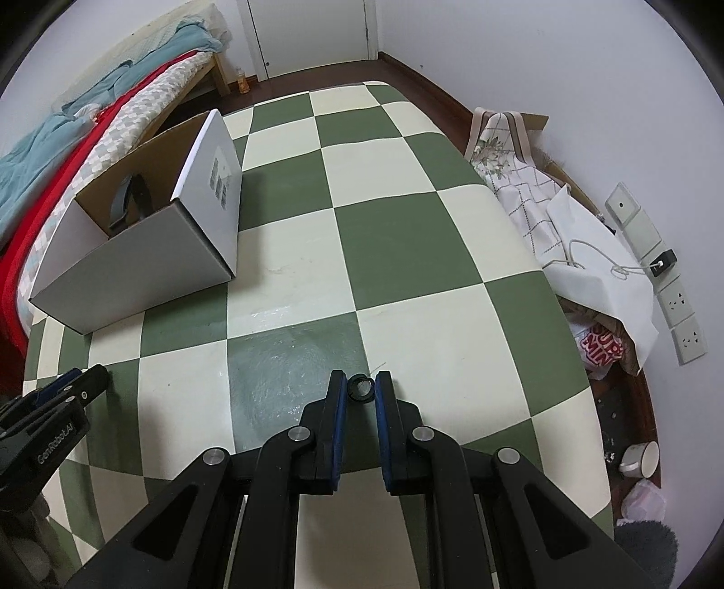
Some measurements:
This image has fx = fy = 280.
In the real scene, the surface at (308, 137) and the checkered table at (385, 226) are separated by 0.140 m, point to point.
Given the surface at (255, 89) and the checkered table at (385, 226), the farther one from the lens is the surface at (255, 89).
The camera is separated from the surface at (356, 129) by 0.228 m.
